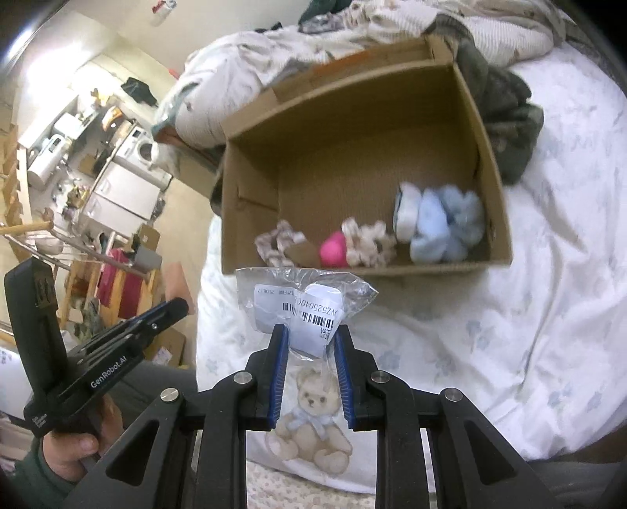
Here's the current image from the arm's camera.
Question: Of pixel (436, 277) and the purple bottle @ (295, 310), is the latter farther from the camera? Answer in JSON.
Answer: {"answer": null}

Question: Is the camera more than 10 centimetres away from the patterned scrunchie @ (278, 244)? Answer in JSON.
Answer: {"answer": true}

